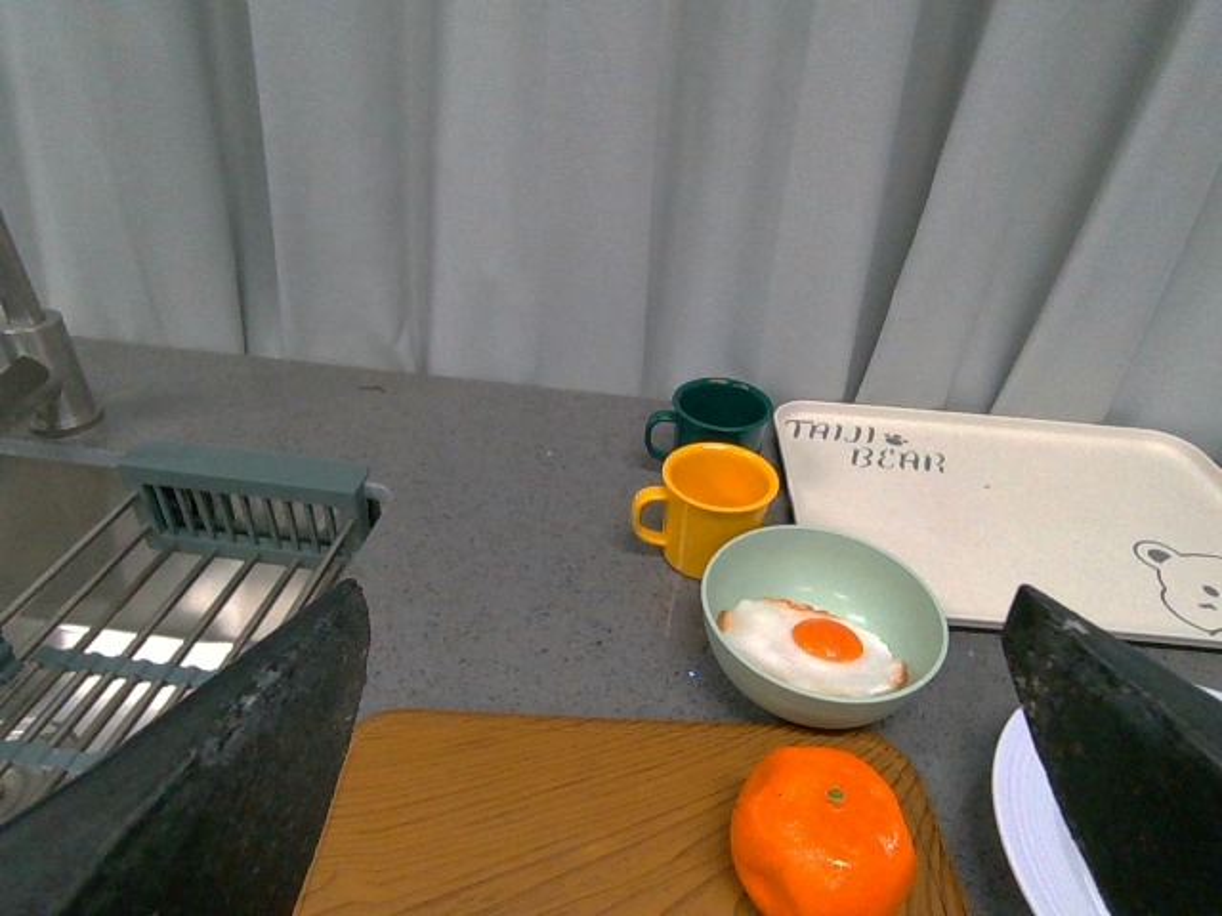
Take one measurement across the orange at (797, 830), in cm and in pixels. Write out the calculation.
True size ≈ 7.0 cm
Opposite edges: (730, 830), (907, 830)
Size in pixels = 907 - 730 = 177 px
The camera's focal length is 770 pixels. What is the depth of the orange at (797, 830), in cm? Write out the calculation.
Depth = focal length · true size / size in pixels = 770 · 7.0 / 177 = 30.5 cm
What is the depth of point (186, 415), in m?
0.667
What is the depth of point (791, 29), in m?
0.539
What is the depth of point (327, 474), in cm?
59.1
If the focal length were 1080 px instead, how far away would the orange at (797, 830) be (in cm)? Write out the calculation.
Depth = focal length · true size / size in pixels = 1080 · 7.0 / 177 = 42.7 cm
